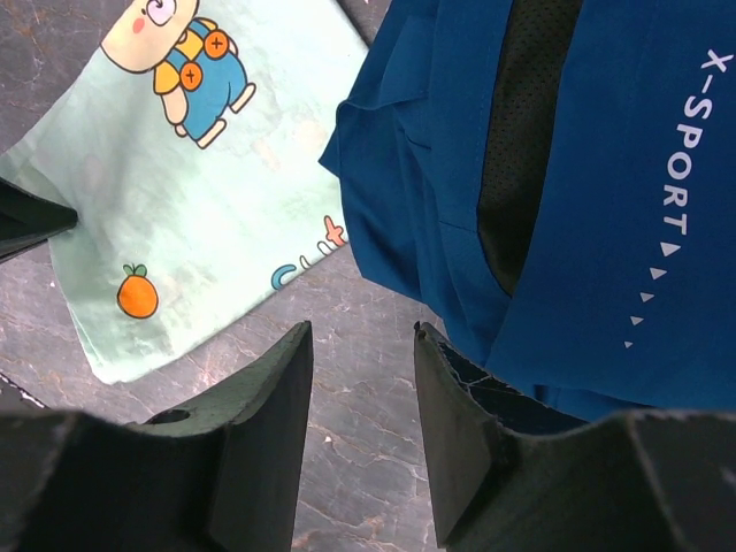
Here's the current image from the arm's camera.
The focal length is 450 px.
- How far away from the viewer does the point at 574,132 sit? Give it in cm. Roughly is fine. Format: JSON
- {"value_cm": 14}
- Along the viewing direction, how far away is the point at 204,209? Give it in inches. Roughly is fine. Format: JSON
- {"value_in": 12}
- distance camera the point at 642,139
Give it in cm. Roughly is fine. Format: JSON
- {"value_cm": 14}
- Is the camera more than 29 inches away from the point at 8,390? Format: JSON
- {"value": false}
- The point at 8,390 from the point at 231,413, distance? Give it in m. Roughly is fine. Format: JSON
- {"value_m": 0.46}
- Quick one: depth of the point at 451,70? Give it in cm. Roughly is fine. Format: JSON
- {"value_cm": 16}
